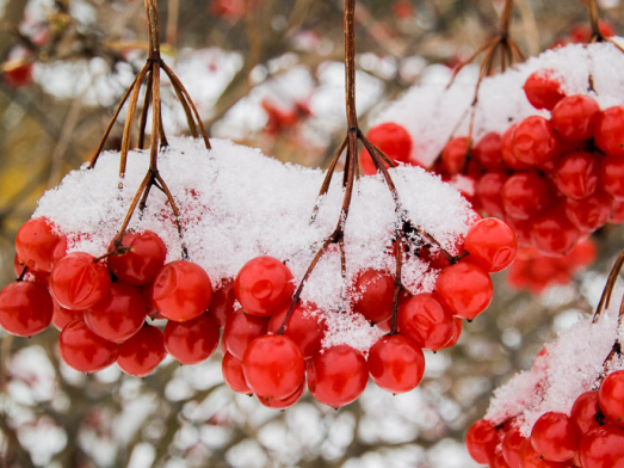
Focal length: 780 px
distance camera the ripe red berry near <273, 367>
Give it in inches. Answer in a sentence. Measured from the camera, the ripe red berry near <273, 367> is 4.4in away.
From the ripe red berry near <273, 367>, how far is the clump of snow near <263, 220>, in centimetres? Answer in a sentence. From the ripe red berry near <273, 367> to the clump of snow near <263, 220> it is 2.6cm.
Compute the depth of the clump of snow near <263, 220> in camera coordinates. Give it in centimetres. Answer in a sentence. Along the camera's viewing axis, the clump of snow near <263, 220> is 12.7cm out.
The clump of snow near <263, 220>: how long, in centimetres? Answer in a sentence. The longest visible dimension of the clump of snow near <263, 220> is 6.8cm.
